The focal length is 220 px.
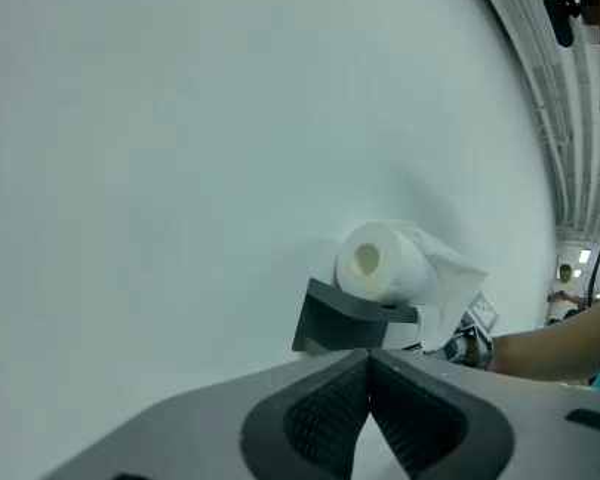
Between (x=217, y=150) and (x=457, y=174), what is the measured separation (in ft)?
1.661

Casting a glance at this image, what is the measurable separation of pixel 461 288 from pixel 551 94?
1.946m

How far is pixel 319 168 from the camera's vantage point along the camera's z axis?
0.904 ft

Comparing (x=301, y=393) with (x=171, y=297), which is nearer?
(x=301, y=393)

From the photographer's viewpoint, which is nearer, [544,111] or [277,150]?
[277,150]

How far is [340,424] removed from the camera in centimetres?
7.8

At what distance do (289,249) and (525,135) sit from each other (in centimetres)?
161.0

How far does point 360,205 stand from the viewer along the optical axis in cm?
30.8

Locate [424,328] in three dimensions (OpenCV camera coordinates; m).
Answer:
(0.140, 0.106, 0.222)

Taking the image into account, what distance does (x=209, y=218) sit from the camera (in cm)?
22.6

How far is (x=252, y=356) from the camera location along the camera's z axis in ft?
0.815

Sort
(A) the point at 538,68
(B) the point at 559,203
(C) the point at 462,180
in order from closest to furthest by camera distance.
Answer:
(C) the point at 462,180 < (A) the point at 538,68 < (B) the point at 559,203

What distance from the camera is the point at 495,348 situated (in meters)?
0.223

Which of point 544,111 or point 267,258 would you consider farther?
point 544,111

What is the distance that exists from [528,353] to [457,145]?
0.481 meters

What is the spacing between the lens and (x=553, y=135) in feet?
3.169

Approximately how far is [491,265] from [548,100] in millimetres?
1605

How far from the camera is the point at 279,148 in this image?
0.252 meters

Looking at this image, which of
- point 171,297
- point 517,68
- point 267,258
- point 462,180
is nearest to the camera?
point 171,297

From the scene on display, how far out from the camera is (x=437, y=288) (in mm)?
241

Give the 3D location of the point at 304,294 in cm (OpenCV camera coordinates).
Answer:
(0.4, 6.6, 27.4)

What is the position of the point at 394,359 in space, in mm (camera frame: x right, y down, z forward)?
(39, 54, 85)

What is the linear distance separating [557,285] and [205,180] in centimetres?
428.2
